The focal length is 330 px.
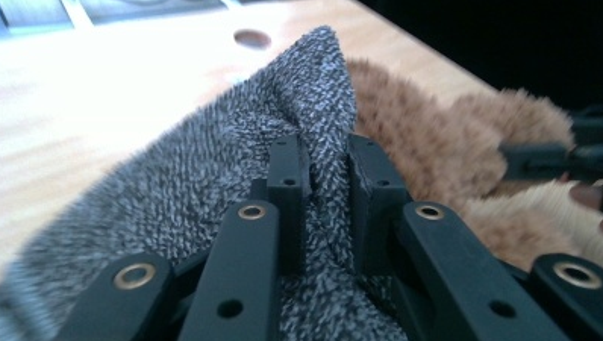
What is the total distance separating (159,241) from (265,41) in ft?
1.195

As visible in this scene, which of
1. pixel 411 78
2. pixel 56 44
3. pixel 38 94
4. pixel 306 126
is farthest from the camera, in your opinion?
pixel 411 78

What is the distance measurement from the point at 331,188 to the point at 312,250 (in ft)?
0.063

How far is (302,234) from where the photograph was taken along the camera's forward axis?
87mm

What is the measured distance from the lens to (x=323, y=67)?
0.410 ft

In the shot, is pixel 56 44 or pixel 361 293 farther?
pixel 56 44

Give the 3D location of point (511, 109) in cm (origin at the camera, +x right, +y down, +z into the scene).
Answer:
(14.9, -4.3, 23.2)

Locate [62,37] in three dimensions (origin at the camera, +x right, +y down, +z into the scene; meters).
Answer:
(-0.266, -0.148, 0.362)

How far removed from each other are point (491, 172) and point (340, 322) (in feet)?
0.572

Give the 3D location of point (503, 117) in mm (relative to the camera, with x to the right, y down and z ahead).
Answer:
(143, -38, 231)

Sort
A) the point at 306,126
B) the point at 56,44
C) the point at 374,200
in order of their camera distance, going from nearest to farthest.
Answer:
the point at 374,200 < the point at 306,126 < the point at 56,44

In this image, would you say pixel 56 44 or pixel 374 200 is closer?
pixel 374 200

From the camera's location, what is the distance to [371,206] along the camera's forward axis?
8.3 centimetres

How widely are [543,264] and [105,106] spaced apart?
343 mm

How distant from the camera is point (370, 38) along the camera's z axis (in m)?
0.504

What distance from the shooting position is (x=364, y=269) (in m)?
0.088

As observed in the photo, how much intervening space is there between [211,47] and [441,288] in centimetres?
41.1

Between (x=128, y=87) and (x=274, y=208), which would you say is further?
(x=128, y=87)

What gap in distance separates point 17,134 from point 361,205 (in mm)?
309

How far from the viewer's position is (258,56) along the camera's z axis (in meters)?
0.411

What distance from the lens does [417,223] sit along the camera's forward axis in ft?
0.233

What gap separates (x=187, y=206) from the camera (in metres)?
0.136

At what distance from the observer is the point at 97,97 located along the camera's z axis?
12.22 inches
